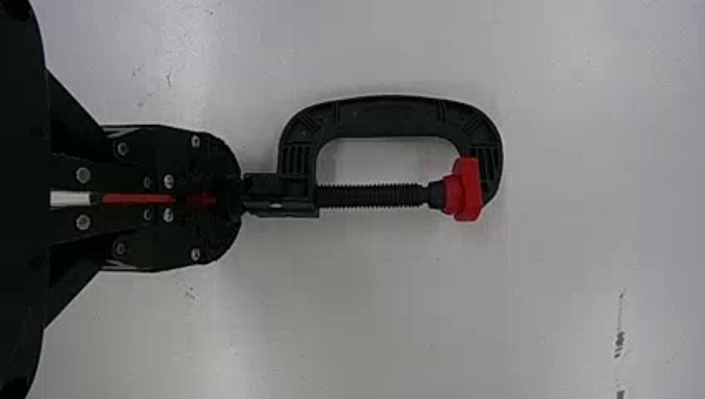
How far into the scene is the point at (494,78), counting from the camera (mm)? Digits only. 200
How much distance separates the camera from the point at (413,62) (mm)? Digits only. 198
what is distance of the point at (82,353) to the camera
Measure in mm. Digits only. 203
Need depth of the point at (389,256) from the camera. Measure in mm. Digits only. 205
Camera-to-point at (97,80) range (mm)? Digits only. 193
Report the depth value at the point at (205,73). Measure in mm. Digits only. 195
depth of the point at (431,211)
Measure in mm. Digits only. 204
